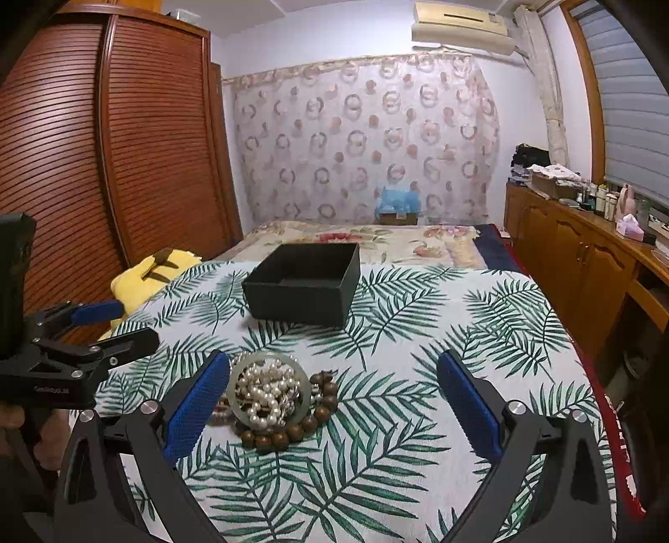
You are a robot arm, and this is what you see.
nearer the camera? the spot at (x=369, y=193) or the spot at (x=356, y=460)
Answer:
The spot at (x=356, y=460).
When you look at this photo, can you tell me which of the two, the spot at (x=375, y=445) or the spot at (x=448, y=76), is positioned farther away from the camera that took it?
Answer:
The farther one is the spot at (x=448, y=76).
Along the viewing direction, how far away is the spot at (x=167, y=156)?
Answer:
35.7 inches or so.
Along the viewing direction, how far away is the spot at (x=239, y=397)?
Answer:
Close to 7.7 inches.
